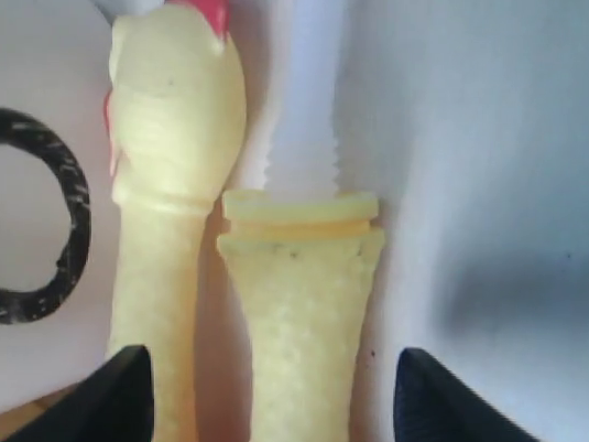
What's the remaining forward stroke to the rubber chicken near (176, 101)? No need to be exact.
49 millimetres
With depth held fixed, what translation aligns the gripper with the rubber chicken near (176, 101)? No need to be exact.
Left 26 millimetres, up 55 millimetres
